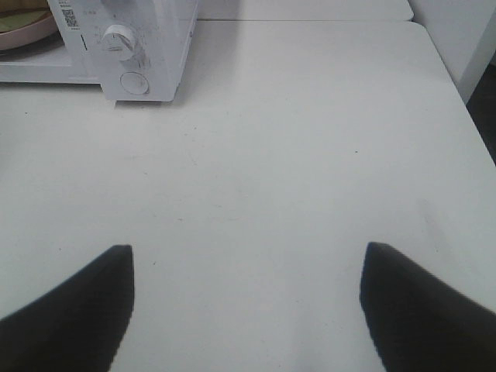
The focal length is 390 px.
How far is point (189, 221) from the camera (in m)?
0.419
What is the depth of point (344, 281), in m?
0.373
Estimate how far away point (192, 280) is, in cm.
37.5
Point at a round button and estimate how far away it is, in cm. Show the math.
Location: (133, 81)
Edge pixels: (121, 83), (148, 83)
Size in pixels = 148 - 121 = 27 px
Physical size ≈ 3.5 cm
Depth = focal length * physical size / size in pixels = 390 * 3.5 / 27 = 50.6 cm
